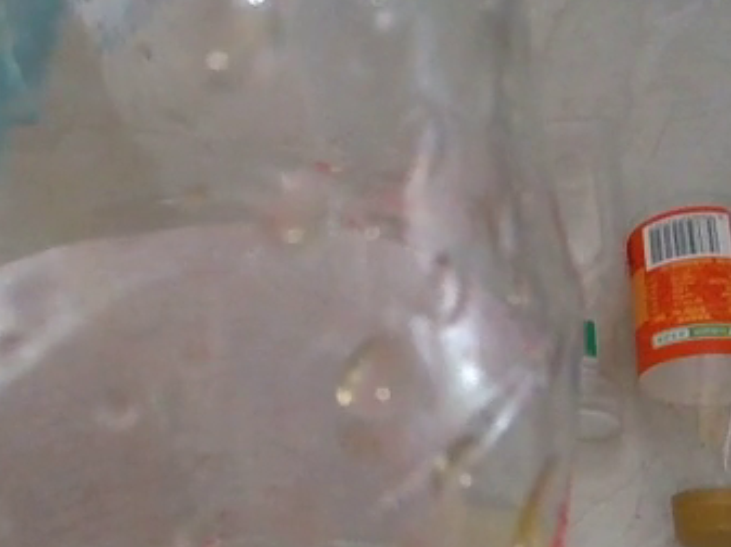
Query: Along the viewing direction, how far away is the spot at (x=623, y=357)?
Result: 446 millimeters
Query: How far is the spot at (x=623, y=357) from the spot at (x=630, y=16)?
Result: 268 millimeters
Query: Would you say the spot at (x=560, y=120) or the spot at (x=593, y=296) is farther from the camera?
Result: the spot at (x=560, y=120)
